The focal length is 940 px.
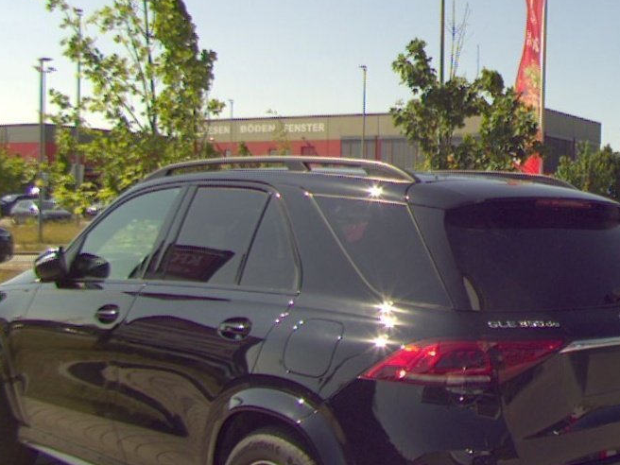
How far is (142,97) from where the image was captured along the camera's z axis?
477 inches

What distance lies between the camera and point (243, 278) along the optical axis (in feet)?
13.3

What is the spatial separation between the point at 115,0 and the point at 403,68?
5170 mm

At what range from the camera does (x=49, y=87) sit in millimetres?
13360

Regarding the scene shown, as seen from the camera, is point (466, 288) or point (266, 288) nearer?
point (466, 288)

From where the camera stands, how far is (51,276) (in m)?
5.26

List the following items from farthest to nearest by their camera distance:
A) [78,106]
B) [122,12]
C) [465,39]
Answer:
[465,39] → [78,106] → [122,12]

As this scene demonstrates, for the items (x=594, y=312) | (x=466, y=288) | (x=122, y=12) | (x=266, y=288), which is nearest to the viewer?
(x=594, y=312)

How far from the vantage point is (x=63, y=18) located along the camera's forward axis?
1271cm

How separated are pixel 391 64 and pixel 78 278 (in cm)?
1128

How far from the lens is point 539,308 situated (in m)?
3.29

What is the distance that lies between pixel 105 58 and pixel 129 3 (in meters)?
0.90

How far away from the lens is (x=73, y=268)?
525 centimetres

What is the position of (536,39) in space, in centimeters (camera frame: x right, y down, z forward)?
(448, -370, 1809)

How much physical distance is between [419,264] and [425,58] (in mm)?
11003

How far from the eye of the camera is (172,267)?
15.1ft

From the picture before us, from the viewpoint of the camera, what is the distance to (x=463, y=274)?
3.25 metres

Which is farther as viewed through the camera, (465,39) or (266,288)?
(465,39)

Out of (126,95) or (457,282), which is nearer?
(457,282)

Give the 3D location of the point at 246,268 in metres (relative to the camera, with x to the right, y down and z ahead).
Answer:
(-0.24, 0.15, 4.10)

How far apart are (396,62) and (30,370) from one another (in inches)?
449

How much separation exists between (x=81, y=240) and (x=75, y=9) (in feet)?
27.0

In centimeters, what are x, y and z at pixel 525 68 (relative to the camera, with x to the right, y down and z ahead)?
(415, -306, 1765)
